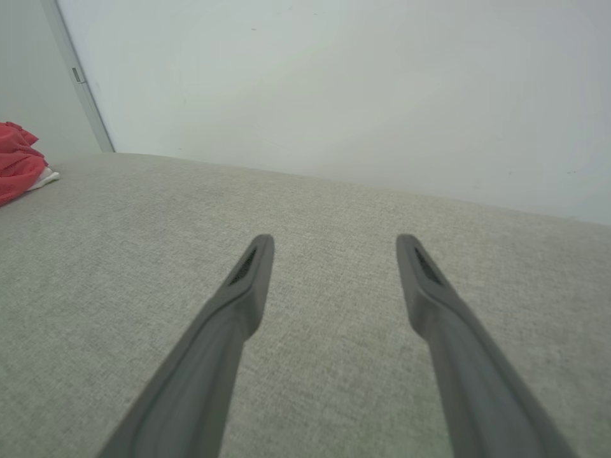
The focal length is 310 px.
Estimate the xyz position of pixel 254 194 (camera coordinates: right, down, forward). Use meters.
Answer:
(-0.051, -0.035, 0.314)

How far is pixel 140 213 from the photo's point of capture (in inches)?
11.29

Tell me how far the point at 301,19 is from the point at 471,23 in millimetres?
245

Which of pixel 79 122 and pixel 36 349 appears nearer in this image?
pixel 36 349

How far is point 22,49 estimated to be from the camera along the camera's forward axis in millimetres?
694

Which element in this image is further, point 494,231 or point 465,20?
point 465,20

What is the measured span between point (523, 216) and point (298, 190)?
204 mm

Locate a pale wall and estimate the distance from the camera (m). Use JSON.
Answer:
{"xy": [402, 83], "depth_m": 0.434}

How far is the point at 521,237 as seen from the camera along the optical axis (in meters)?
0.212

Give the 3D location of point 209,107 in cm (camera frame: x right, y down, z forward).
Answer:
(-19.9, -25.3, 65.5)

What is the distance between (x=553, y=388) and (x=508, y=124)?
37.9cm

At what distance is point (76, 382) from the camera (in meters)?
0.143

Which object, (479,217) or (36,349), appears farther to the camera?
(479,217)

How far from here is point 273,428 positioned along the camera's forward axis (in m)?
0.117

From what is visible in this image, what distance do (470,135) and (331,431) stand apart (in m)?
0.431

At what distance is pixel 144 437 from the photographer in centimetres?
5.5

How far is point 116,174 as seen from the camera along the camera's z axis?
40.5 centimetres

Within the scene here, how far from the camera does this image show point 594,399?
109mm
